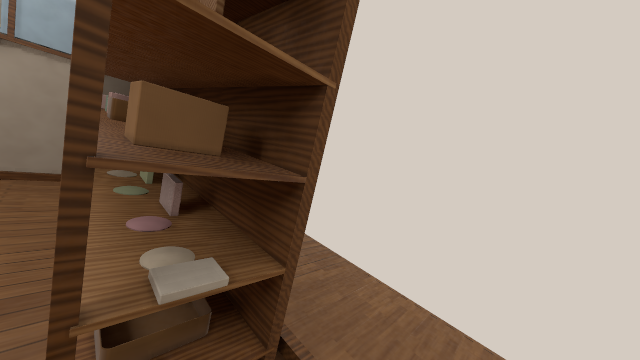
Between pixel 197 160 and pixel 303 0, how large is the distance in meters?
1.249

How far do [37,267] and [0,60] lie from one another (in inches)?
135.61

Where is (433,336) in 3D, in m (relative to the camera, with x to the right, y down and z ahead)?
(1.145, 1.579, 2.332)

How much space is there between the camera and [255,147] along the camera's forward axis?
179.2 cm

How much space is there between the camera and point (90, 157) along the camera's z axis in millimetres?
710

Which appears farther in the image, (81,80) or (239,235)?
(239,235)

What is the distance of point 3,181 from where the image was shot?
11.344ft

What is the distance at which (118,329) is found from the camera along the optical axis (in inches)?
56.87

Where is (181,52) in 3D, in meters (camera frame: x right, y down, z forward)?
(-0.818, -0.753, 1.365)

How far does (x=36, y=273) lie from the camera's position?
1.949m

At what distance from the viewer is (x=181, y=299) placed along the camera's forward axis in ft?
3.395

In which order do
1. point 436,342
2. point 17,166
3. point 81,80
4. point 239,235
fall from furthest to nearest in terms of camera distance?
point 17,166 → point 436,342 → point 239,235 → point 81,80

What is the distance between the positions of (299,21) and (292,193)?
113.1 cm

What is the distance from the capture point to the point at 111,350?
3.837 ft

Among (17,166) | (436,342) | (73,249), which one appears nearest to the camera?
(73,249)

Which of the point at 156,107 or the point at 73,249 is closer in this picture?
the point at 73,249

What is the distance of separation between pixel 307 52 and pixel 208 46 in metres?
0.582

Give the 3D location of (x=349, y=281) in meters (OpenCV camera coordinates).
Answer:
(0.380, 1.308, 2.979)

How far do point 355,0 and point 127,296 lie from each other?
1.837 metres

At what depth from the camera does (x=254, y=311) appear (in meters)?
1.668

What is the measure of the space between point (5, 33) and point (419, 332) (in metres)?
6.520

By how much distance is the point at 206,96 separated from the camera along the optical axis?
2.526m

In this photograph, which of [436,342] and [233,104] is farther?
[436,342]
